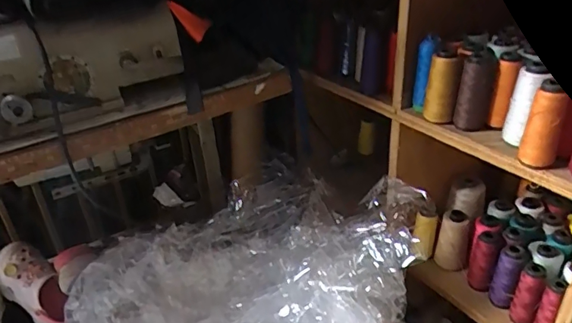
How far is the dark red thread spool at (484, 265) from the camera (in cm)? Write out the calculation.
Edge pixels: (494, 231), (472, 289)
True span ≈ 10.8 cm
Span in pixels = sqrt((494 - 472)^2 + (289 - 231)^2) = 62 px
Focal length ≈ 460 px
Distance from the camera = focal length * true span / span in pixels = 460 * 10.8 / 62 = 80.1 cm
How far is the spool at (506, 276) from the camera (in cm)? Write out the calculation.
Edge pixels: (520, 246), (494, 305)
True span ≈ 11.1 cm
Span in pixels = sqrt((520 - 494)^2 + (305 - 246)^2) = 64 px
Distance from the camera = focal length * true span / span in pixels = 460 * 11.1 / 64 = 79.8 cm
